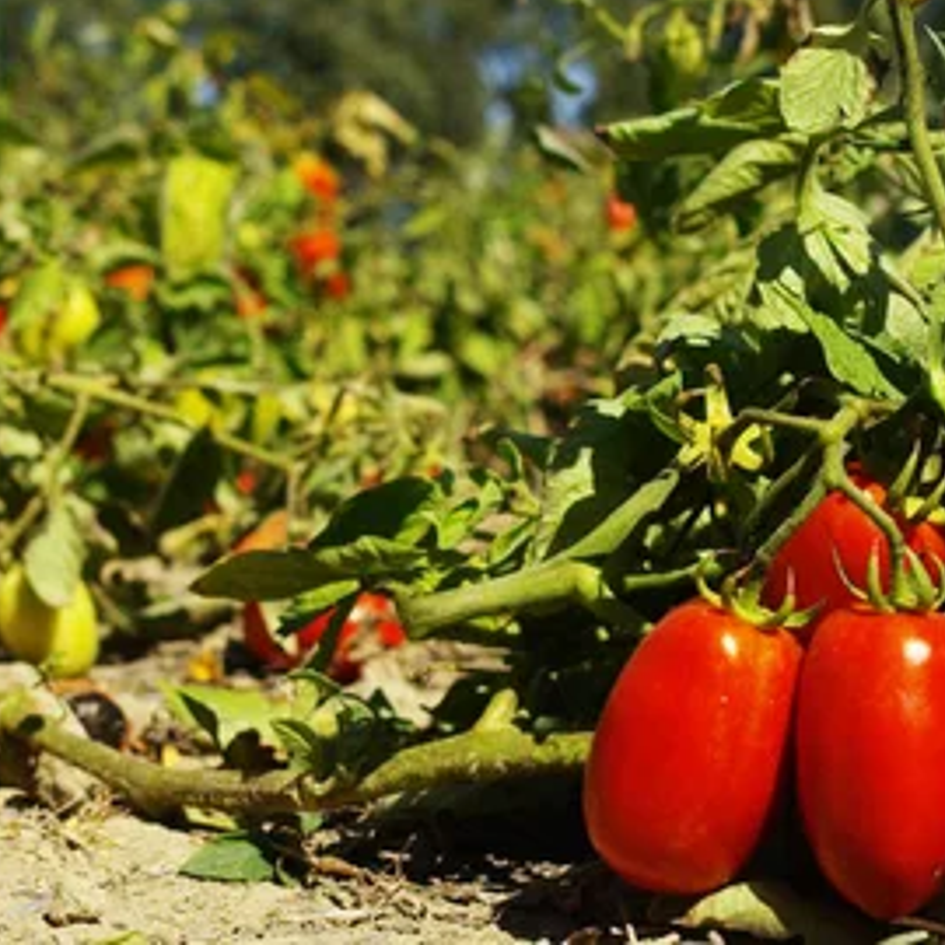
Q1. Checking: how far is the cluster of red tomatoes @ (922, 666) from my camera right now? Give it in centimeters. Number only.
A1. 77.3

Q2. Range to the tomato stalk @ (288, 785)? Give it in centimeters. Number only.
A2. 89.1

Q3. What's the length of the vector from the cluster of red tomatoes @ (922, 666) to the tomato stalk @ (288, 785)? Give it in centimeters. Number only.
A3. 18.8

